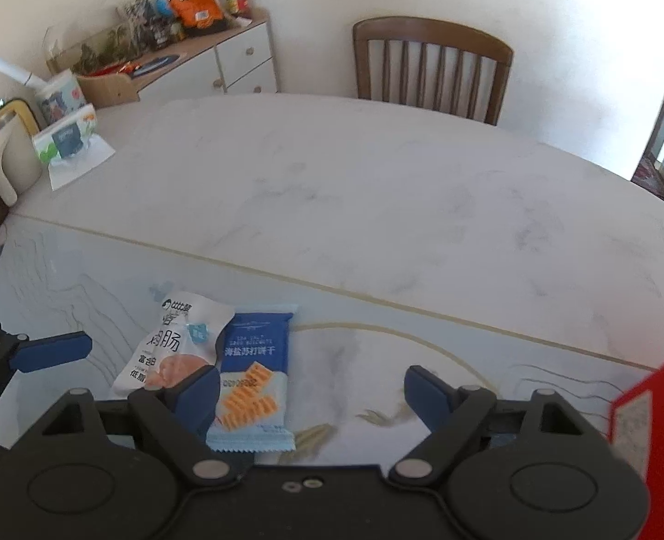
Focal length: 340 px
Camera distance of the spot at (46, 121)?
459 millimetres
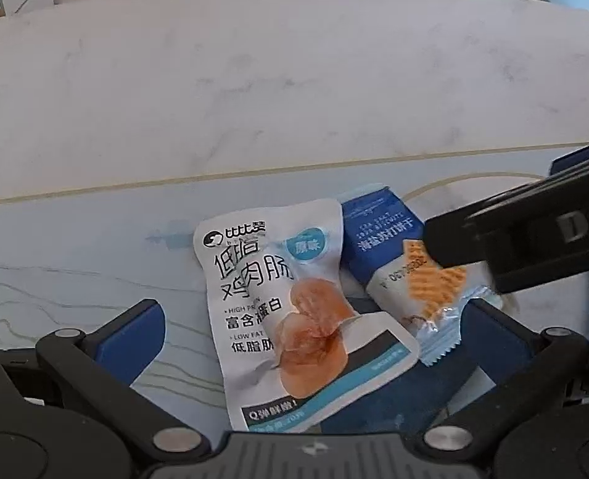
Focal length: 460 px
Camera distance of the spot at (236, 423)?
156 millimetres
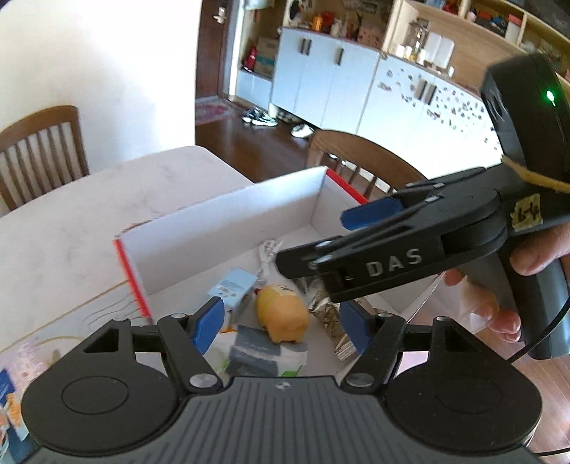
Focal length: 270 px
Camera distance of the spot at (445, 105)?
1283 millimetres
